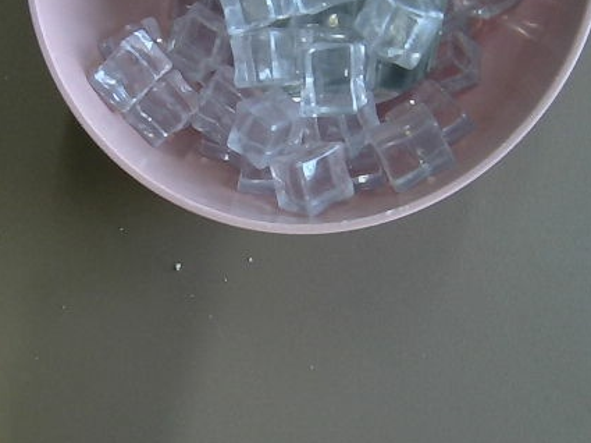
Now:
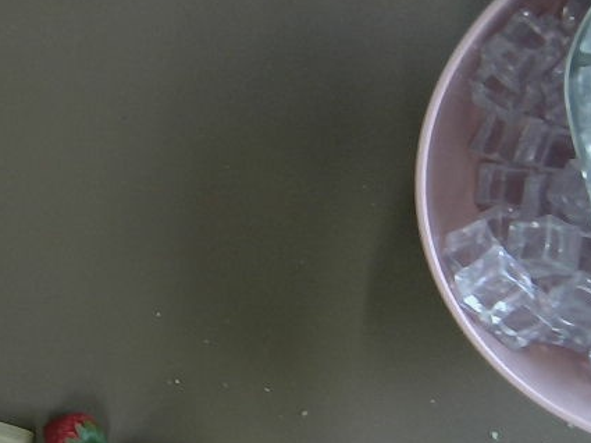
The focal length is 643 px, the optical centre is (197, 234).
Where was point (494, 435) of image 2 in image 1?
[177, 267]
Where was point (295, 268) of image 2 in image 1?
out of view
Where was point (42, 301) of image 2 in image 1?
out of view
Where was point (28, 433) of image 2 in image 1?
out of view
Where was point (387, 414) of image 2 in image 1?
[76, 241]
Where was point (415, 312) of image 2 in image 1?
hidden
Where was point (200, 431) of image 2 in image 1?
out of view
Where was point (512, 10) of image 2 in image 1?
out of view
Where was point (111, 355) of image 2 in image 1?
out of view
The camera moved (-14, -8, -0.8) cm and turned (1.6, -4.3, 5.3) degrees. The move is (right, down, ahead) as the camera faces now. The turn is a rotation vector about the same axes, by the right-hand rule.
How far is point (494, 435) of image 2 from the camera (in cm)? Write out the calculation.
In image 1: (177, 267)
Lens distortion: small
With the camera's turn undone = (177, 267) rotated by (-1.6, 4.3, -5.3) degrees = (229, 285)
Disparity in x = 229 - 494 = -265 px
Pixels from centre = 229 - 197 = 32 px
Depth = (focal length × move right - pixels from centre × move ahead) / disparity = (643 × (-14) - 32 × (-0.8)) / (-265) = (-9002 - (-25.6)) / (-265) = -8976.4 / (-265) = 33.9 cm
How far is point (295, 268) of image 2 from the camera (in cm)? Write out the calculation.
In image 1: out of view, so can't triangulate
Estimated depth ≈ 35.6 cm
